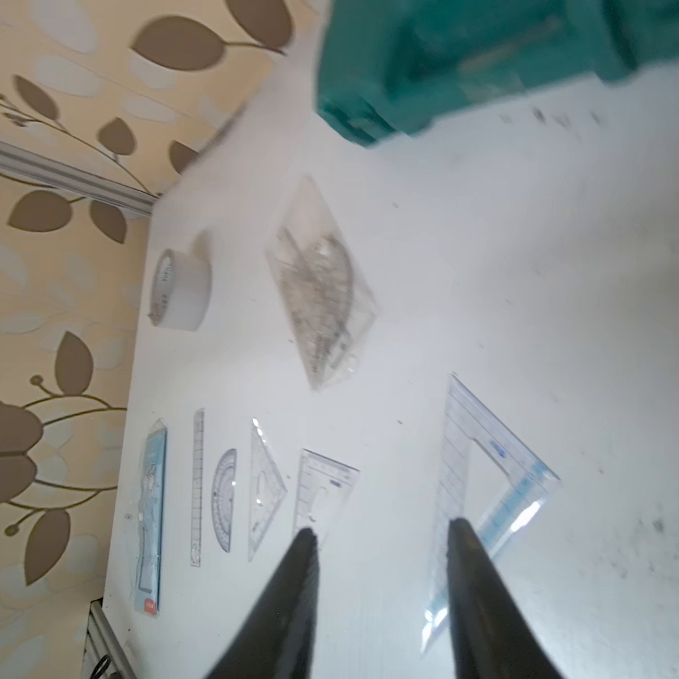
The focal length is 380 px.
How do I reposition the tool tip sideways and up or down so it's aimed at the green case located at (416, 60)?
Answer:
2.2 cm to the right, then 12.2 cm up
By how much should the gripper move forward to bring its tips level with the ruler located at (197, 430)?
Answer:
29.6 cm
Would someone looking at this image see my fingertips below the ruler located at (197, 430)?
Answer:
yes
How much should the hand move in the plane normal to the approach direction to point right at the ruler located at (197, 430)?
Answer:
21.7 cm to the left, then 21.5 cm down
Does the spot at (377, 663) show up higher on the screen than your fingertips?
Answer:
no
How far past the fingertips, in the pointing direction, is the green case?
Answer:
20.5 cm
